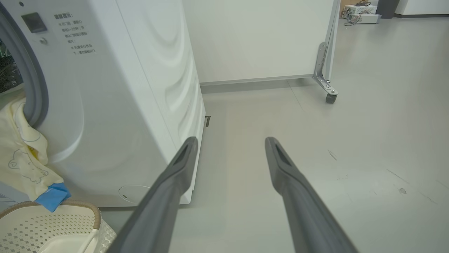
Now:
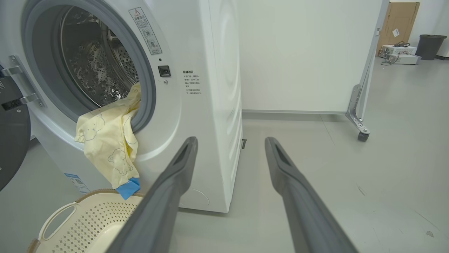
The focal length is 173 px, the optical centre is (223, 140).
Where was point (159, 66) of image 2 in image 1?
[24, 16]
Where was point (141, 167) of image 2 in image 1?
[61, 169]
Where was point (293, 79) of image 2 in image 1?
[255, 41]
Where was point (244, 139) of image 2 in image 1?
[207, 115]
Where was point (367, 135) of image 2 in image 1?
[335, 96]
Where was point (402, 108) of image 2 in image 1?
[367, 66]
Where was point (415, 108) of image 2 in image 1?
[379, 65]
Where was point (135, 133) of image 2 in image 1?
[37, 125]
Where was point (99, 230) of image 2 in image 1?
[36, 250]
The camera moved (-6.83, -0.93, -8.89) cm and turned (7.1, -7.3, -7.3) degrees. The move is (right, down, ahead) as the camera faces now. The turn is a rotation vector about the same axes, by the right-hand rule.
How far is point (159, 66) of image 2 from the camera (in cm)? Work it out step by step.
Match in image 1: (24, 16)
Lens distortion: too large to triangulate
Depth ≈ 32.0 cm
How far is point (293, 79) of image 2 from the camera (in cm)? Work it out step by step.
Match in image 1: (255, 41)
Lens distortion: small
Corrected for the turn = (255, 41) rotated by (-7.1, 7.3, 7.3) degrees = (287, 71)
Disparity in y = 71 - 79 = -8 px, too small to triangulate
Depth ≈ 89.6 cm
